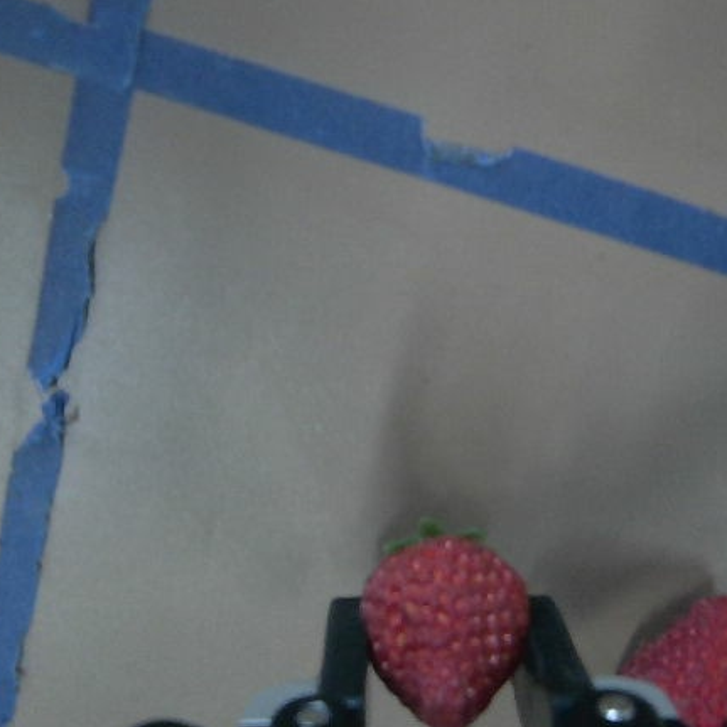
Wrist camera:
1. Let me know whether the strawberry at pixel (444, 608) exceeds 70 mm in width.
No.
2. depth of the strawberry at pixel (444, 608)
(in millimetres) Just the number.
135
